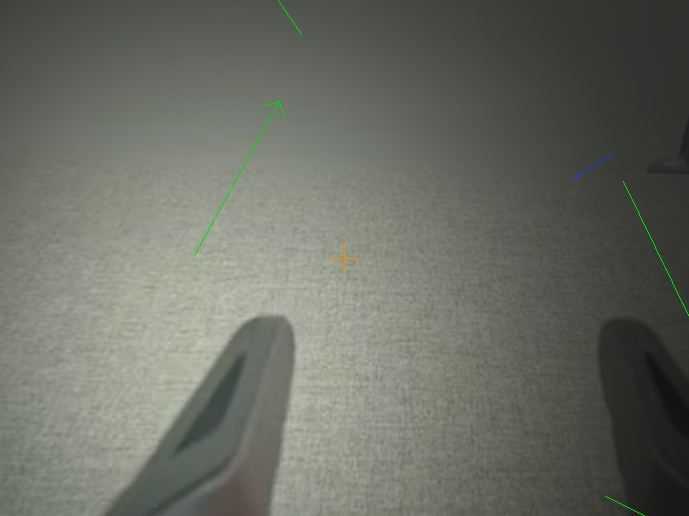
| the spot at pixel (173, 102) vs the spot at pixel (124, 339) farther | the spot at pixel (173, 102) |
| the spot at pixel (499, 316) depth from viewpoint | 281 millimeters |
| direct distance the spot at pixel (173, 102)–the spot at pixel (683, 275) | 515 millimeters |
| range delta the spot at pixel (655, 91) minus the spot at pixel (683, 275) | 363 millimeters |
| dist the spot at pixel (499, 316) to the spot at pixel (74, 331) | 143 millimeters |
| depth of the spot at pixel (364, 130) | 710 millimeters |
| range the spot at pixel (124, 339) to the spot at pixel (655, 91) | 542 millimeters |
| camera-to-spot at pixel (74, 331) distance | 283 millimeters |
